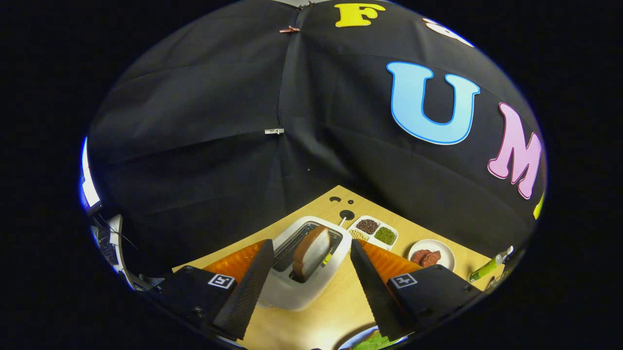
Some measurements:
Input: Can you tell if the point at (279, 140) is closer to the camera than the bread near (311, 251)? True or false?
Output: false
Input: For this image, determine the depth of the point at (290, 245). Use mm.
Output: 251 mm
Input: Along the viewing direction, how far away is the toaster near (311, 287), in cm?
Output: 17.8 cm
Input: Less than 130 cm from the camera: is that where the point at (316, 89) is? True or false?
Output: true
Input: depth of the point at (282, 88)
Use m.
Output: 0.645 m
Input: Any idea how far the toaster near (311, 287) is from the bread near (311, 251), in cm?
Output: 6.5 cm
